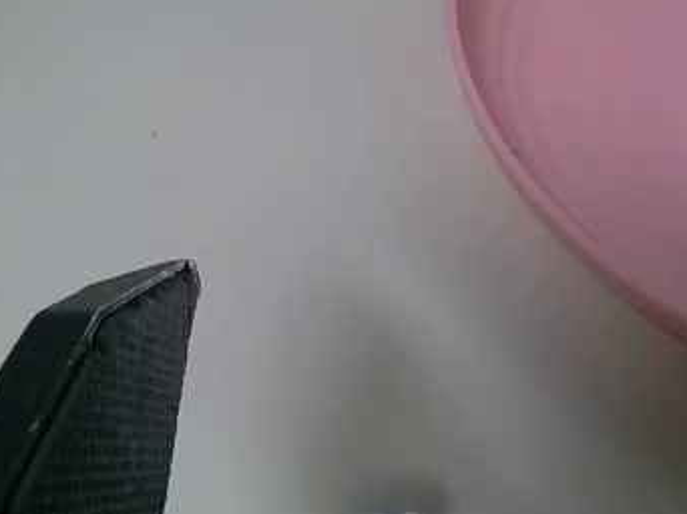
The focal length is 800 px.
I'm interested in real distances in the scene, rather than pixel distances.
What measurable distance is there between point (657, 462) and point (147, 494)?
0.103m

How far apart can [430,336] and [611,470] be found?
1.74 inches

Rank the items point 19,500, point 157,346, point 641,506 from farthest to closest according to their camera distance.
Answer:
point 641,506
point 157,346
point 19,500

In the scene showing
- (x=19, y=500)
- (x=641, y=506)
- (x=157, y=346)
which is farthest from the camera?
(x=641, y=506)

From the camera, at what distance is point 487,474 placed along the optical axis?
14.8 centimetres

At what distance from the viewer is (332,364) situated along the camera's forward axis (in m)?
0.162

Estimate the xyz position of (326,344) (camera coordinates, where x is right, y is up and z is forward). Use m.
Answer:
(-0.003, -0.018, 0.164)

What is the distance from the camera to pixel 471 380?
0.523 ft

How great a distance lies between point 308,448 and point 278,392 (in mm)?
13

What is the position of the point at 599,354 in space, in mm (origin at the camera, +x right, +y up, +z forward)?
(53, -20, 161)

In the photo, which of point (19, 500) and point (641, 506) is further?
point (641, 506)

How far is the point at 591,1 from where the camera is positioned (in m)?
0.214

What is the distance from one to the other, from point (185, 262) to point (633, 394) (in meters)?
0.099

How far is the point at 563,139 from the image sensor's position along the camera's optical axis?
0.611 feet

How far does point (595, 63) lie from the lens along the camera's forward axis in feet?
0.661

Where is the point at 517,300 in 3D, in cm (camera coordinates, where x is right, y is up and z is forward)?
(3.8, -0.9, 16.9)

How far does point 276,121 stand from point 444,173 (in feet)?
0.148

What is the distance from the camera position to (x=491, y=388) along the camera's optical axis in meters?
0.158

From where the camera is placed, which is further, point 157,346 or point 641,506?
point 641,506

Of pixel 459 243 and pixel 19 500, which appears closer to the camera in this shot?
pixel 19 500

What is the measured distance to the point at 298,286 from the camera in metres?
0.172

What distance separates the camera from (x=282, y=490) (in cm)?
14.5

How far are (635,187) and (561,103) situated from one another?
0.098 ft
